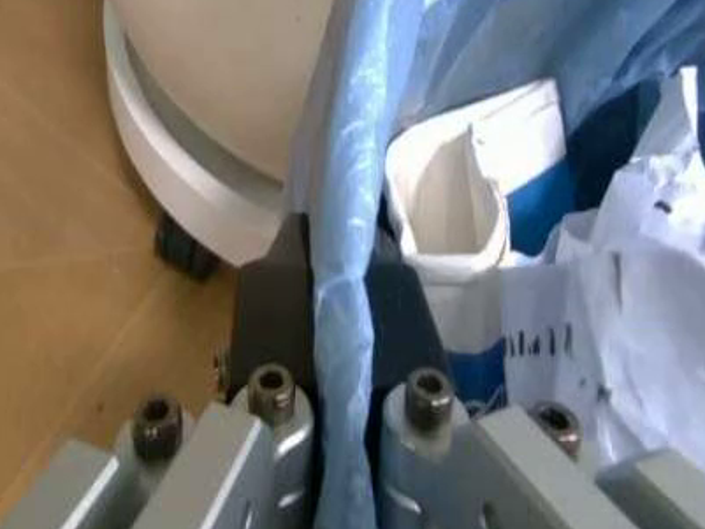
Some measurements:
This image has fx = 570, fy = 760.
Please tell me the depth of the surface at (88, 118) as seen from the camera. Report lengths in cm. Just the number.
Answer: 51.8
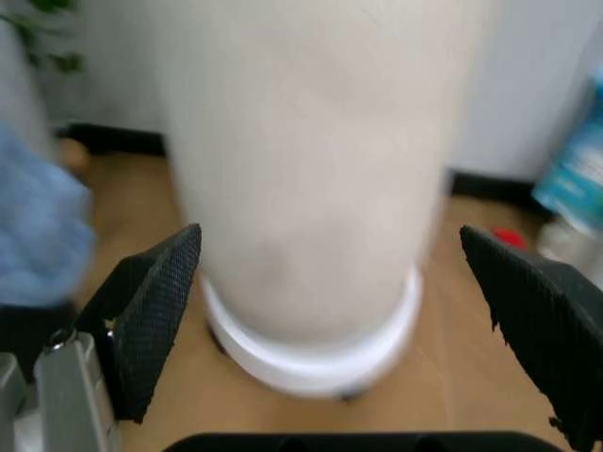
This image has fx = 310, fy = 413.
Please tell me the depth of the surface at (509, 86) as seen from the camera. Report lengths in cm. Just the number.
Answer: 72.3
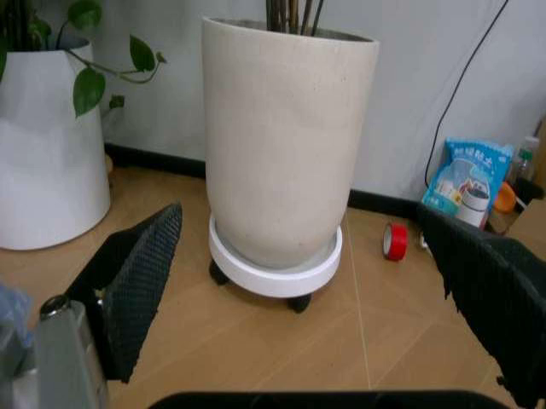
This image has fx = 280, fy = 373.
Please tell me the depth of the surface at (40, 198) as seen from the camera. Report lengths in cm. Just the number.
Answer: 76.1
